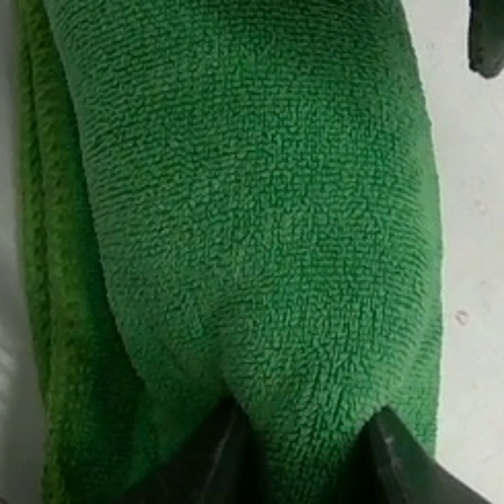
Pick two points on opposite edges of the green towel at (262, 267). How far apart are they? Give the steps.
True size ≈ 8.1 cm
Edges: (27, 274), (438, 262)
Size in the image = sqrt((438 - 27)^2 + (274 - 262)^2) = 411 px
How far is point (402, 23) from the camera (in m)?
0.150
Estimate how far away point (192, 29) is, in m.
0.135
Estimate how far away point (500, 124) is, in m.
0.257
